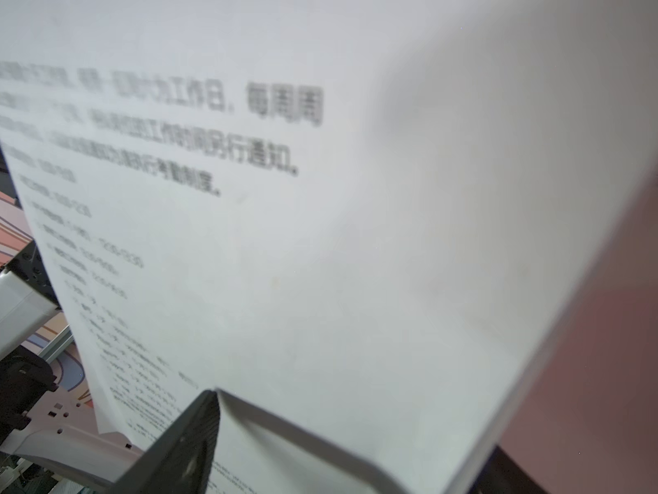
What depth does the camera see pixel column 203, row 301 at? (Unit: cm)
7.6

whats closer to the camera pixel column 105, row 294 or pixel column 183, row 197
pixel column 183, row 197

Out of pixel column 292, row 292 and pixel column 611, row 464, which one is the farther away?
pixel column 611, row 464

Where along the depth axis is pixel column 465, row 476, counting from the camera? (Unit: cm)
6.5

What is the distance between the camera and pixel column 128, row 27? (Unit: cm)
5.0

